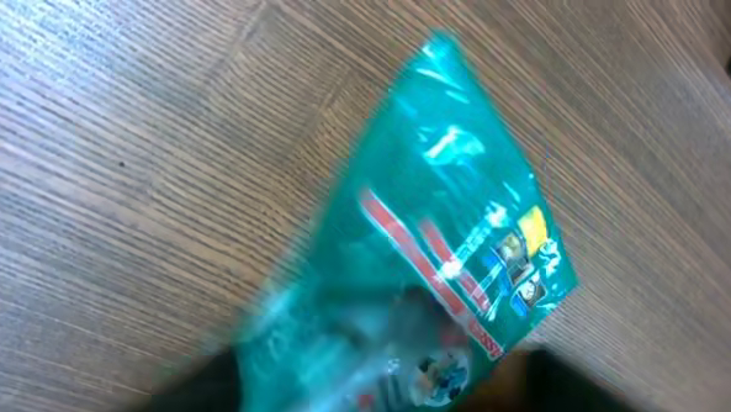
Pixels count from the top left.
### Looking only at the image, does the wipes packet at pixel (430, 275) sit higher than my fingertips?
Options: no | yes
yes

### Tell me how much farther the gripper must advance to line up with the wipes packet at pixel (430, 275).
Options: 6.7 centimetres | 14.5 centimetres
6.7 centimetres

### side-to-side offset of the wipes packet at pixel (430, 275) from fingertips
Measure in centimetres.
1.7 centimetres right.

